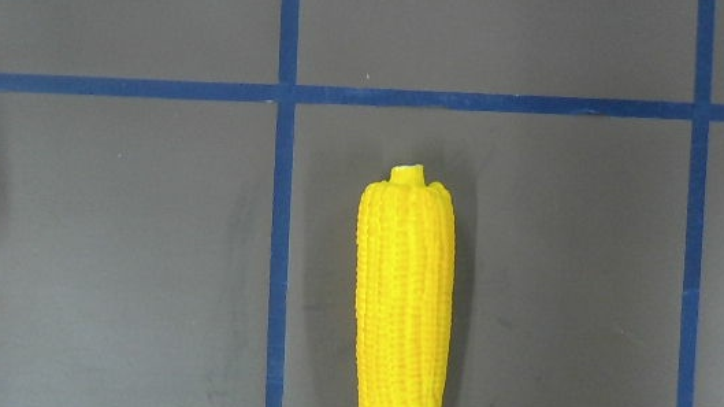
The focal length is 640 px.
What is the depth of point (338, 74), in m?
0.354
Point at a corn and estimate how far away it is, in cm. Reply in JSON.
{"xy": [405, 233], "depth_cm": 31.5}
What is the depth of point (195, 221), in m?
0.355
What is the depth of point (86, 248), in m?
0.354
